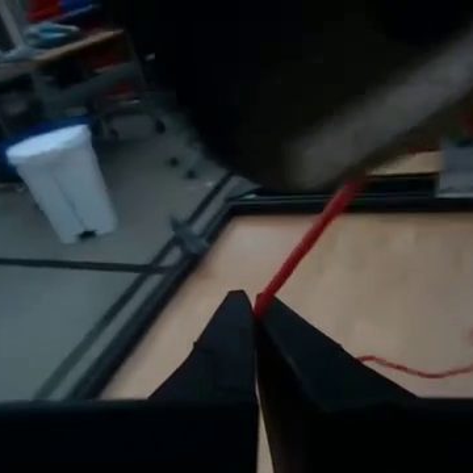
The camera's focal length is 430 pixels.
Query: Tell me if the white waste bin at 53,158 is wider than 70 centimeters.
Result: no
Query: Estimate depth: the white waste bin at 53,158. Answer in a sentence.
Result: In this image, the depth of the white waste bin at 53,158 is roughly 89.0 inches.
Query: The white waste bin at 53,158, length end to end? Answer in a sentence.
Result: At its longest, the white waste bin at 53,158 measures roughly 24.2 inches.
